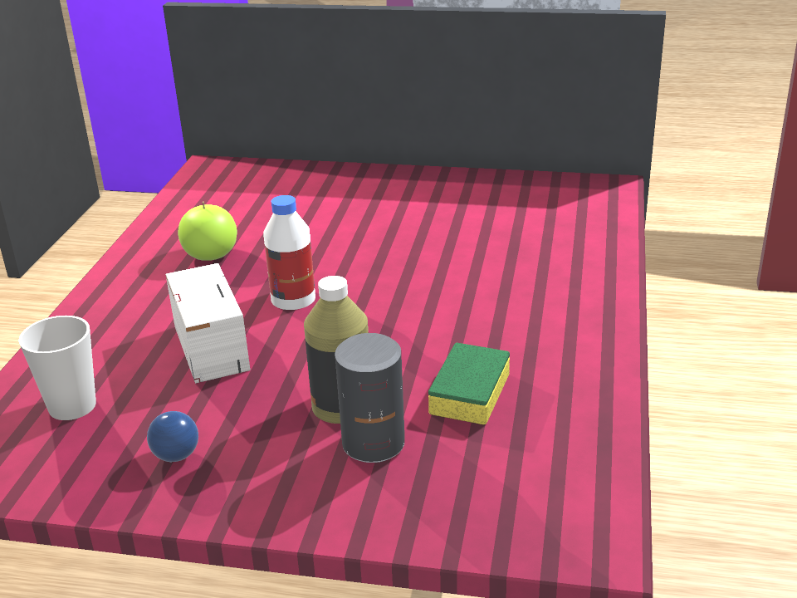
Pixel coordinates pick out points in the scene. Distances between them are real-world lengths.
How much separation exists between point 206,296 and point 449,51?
2.024 ft

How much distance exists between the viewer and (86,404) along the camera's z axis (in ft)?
3.764

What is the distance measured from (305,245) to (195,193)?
0.412 m

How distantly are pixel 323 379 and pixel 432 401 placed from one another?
121 millimetres

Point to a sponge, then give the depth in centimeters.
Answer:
(469, 383), 112.3 centimeters

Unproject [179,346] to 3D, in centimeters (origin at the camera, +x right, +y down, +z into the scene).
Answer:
(-26.7, 5.8, 126.4)

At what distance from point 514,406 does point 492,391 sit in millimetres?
39

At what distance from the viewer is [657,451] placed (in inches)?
79.77

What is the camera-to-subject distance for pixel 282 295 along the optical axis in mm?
1318

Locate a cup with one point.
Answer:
(61,367)

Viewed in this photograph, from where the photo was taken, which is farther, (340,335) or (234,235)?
(234,235)

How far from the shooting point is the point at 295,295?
131.7 centimetres

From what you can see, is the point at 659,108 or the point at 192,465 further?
the point at 659,108

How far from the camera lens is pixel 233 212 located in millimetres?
1577

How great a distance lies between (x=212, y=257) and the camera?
1.425m

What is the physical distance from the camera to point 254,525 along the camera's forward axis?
993mm

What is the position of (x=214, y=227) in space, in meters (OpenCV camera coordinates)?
(-0.250, -0.098, 1.404)

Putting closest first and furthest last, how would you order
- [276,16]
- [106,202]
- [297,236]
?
[297,236] < [276,16] < [106,202]

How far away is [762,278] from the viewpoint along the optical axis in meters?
2.505
